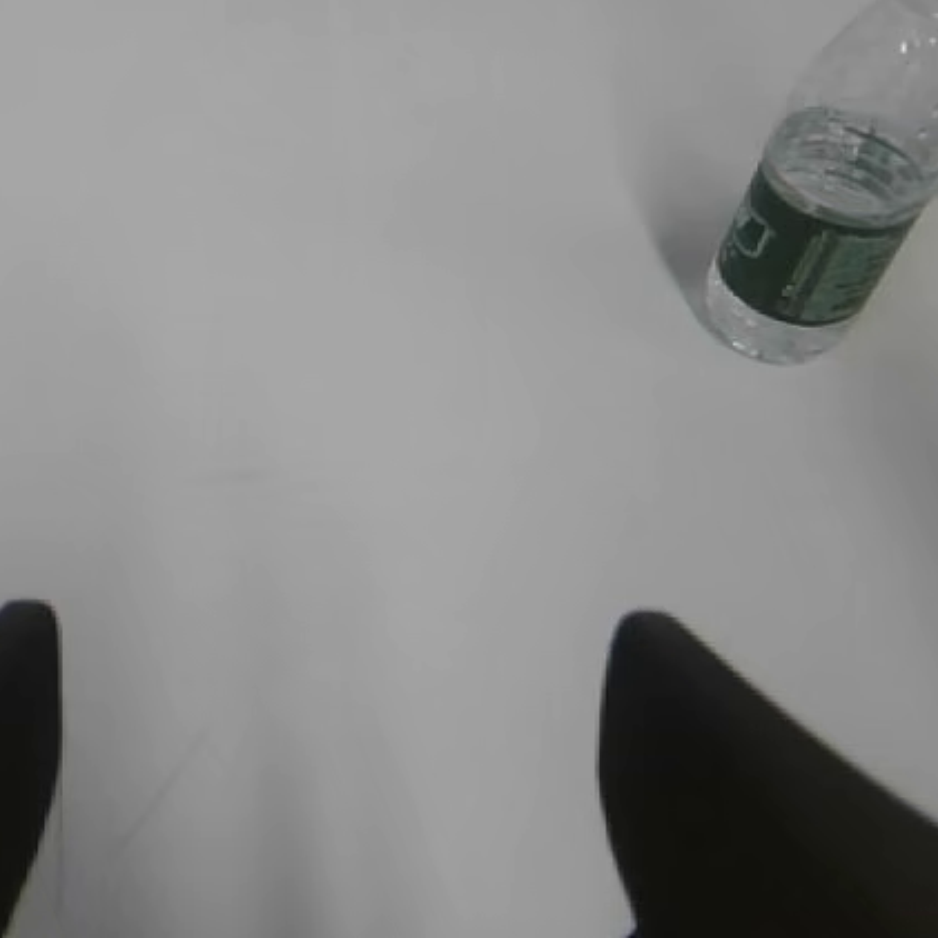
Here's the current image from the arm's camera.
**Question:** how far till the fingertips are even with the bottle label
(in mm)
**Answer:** about 287 millimeters

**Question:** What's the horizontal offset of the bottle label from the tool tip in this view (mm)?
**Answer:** right: 170 millimeters

